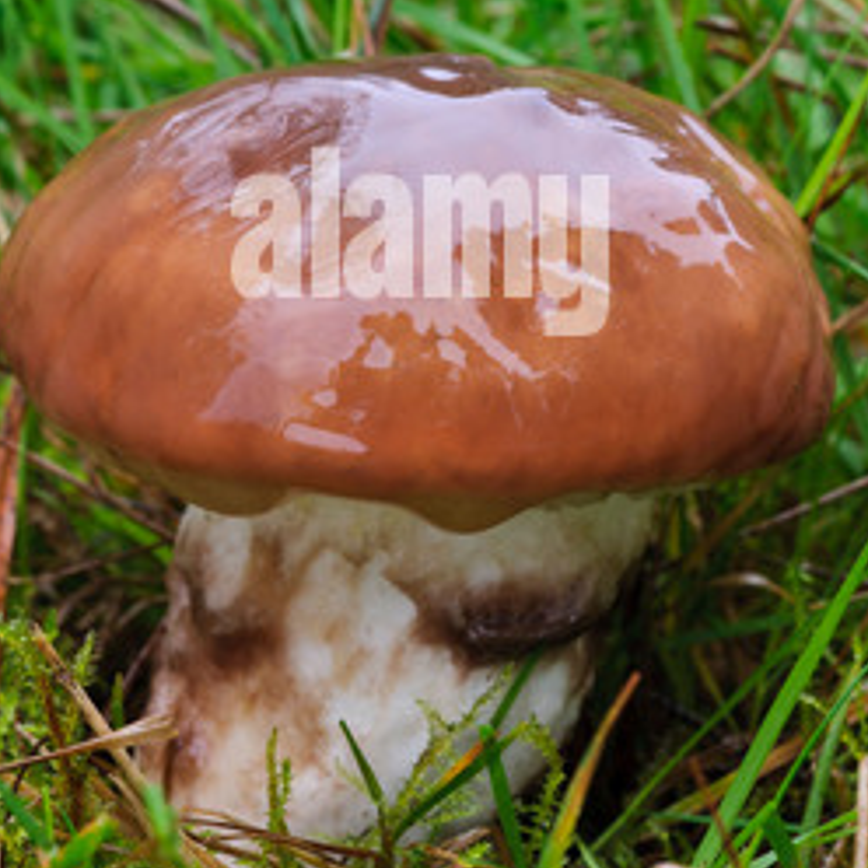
Looking through the camera, the white mushroom stem seen at column 372, row 645 is about 0.235 m away.
As far as I can tell, the mushroom cap seen at column 418, row 351 is 0.206 m from the camera.
